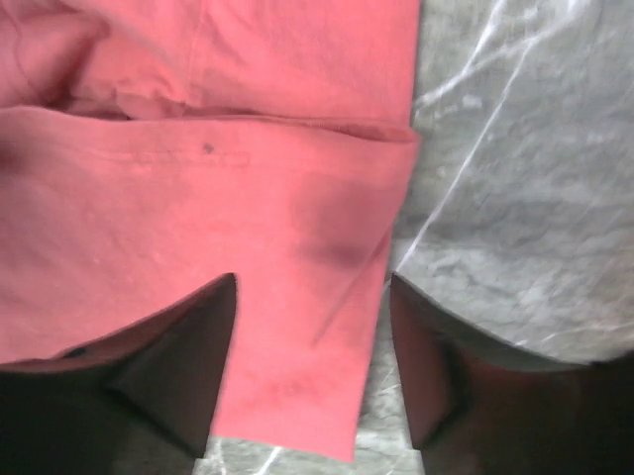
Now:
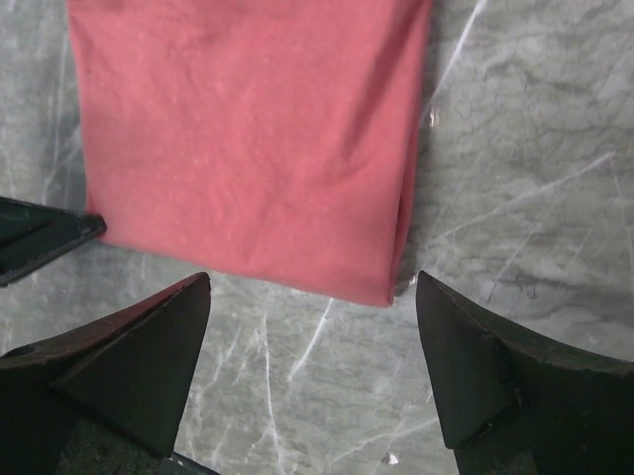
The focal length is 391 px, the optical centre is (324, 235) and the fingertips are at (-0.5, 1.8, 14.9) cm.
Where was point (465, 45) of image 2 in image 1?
[419, 245]
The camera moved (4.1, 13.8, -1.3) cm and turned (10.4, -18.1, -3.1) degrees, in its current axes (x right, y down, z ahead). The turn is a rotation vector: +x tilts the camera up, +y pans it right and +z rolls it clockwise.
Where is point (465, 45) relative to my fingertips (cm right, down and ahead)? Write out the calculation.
In image 1: (419, 245)
Lens distortion: small
With the camera's turn undone = (419, 245) rotated by (-10.4, 18.1, 3.1) degrees = (568, 334)
Disparity in y = 334 − 45 = 289 px
Pixels from centre = 334 − 235 = 99 px
Depth = (focal length × move down − pixels from centre × move ahead) / disparity = (391 × 13.8 − 99 × (-1.3)) / 289 = (5395.8 − (-128.7)) / 289 = 5524.5 / 289 = 19.1 cm
Right of the camera ≈ 7.0 cm
Down from the camera ≈ -9.4 cm
Offset = (right, down, depth) − fingertips = (7.0, -9.4, 19.1) − (-0.5, 1.8, 14.9) = (7.5, -11.2, 4.2) cm
Between the fingers? no
